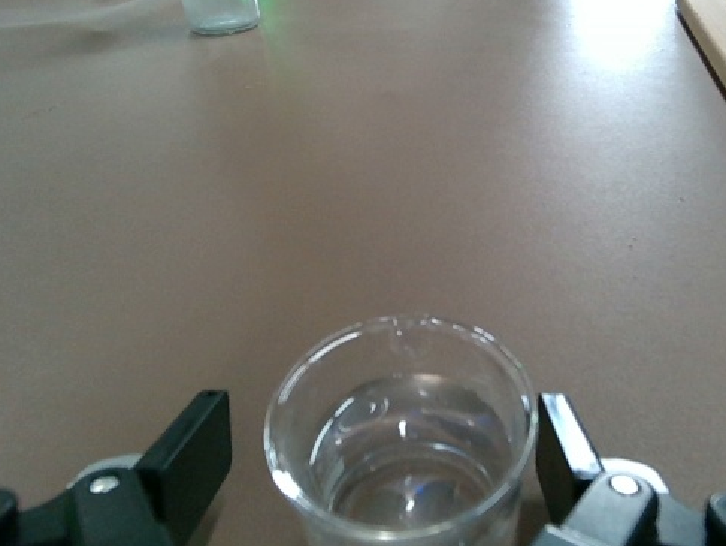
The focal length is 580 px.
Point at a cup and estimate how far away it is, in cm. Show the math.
Pixel: (401, 427)
Edges: (265, 435), (535, 435)
Apparent size = 535 − 265 = 270 px
Actual size ≈ 6.5 cm
Depth = focal length × actual size ÷ apparent size = 580 × 6.5 ÷ 270 = 14.0 cm
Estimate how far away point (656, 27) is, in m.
0.519
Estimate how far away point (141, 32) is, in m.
0.574
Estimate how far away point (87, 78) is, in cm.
45.6
